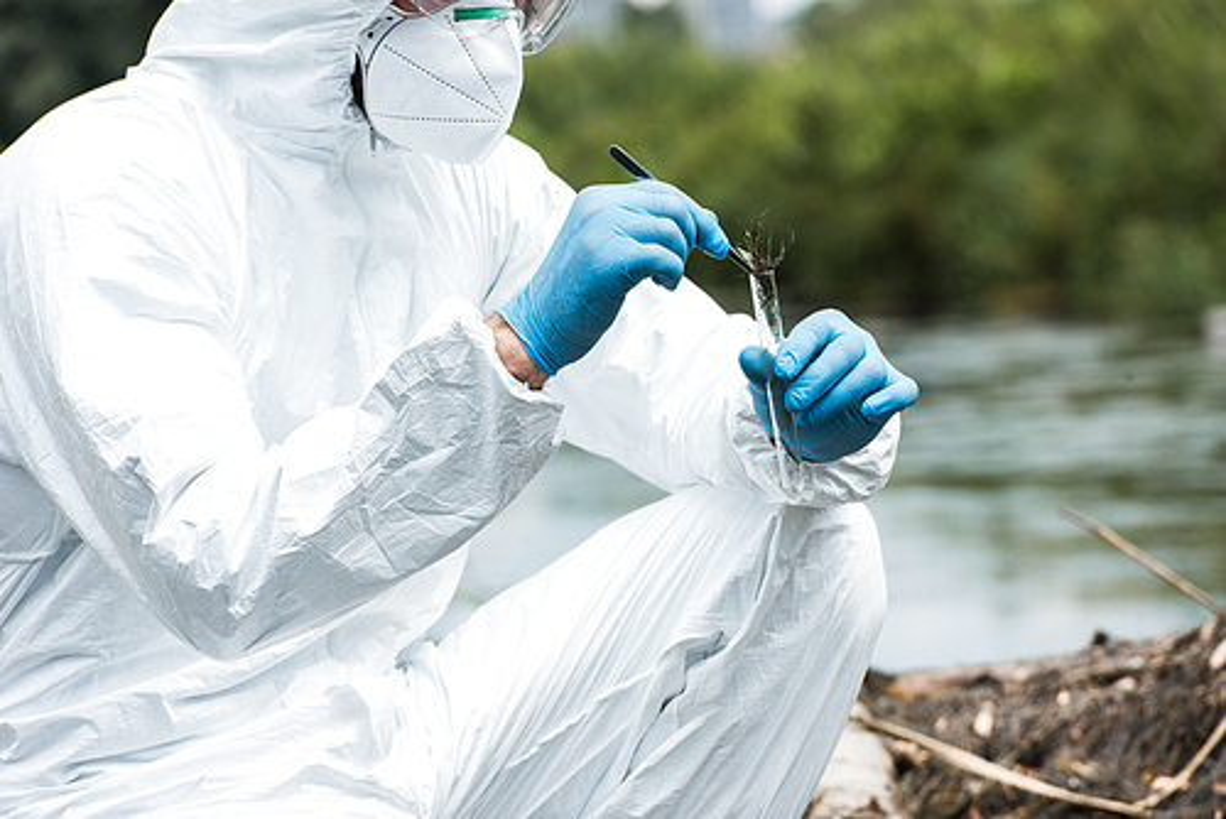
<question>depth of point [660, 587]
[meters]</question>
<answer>Roughly 1.520 m.</answer>
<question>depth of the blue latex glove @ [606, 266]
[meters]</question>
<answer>Roughly 1.332 m.</answer>
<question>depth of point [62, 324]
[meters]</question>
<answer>Roughly 1.309 m.</answer>
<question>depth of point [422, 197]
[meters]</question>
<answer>Roughly 1.612 m.</answer>
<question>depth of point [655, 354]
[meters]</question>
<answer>Roughly 1.645 m.</answer>
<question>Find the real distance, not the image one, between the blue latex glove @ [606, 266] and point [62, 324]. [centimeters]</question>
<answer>Roughly 34.1 cm.</answer>
